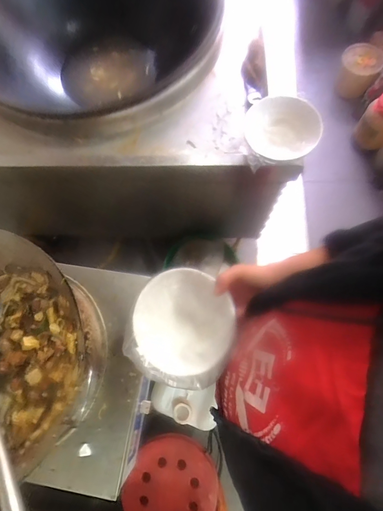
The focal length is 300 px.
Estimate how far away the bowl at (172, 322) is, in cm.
49.1
